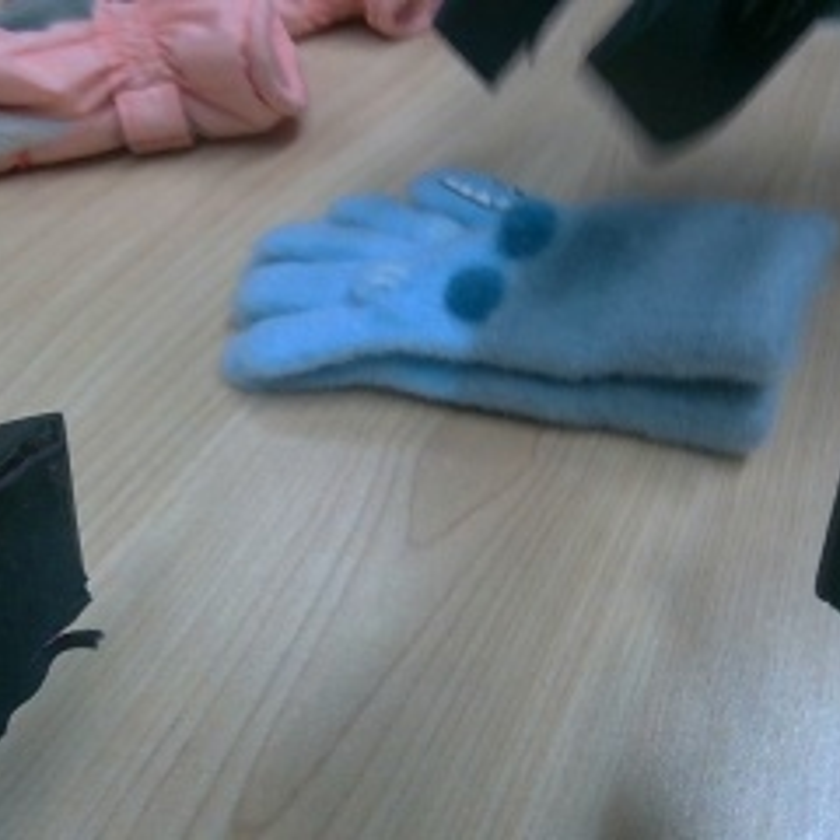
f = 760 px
> After a horizontal flip of this frame, like a selfie preview, where would the blue glove at pixel (607, 316) appear: left or right?
Left.
> If the two objects were slid sideways until they lined up along the camera's line of sight, which would block the other from view, the blue glove at pixel (607, 316) or the pink glove at pixel (183, 61)?
The blue glove.
> If the pink glove at pixel (183, 61) and the blue glove at pixel (607, 316) swapped places, would the pink glove at pixel (183, 61) end up farther right in the picture?
Yes.
> If the photo is revealed on screen with a downward wipe, which of the pink glove at pixel (183, 61) or the blue glove at pixel (607, 316) shows up first?
The pink glove.
